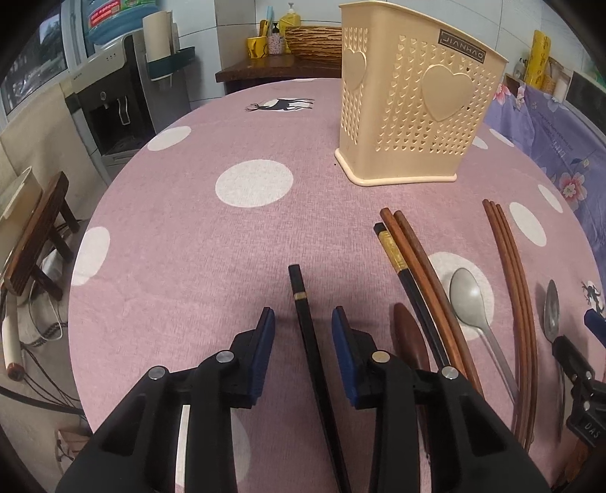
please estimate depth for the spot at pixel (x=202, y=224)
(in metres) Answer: Seen from the camera, the spot at pixel (x=202, y=224) lies at a depth of 0.170 m.
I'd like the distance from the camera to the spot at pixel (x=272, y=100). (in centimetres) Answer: The distance from the camera to the spot at pixel (x=272, y=100) is 32.7 cm.
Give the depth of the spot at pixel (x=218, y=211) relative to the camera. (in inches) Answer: From where the picture was taken, the spot at pixel (x=218, y=211) is about 7.0 in away.
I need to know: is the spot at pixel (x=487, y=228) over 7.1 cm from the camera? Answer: Yes.
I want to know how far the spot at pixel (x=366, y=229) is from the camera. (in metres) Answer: Seen from the camera, the spot at pixel (x=366, y=229) lies at a depth of 0.167 m.
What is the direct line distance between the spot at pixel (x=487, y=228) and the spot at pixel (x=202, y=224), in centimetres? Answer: Straight-line distance, the spot at pixel (x=487, y=228) to the spot at pixel (x=202, y=224): 25.8 cm.
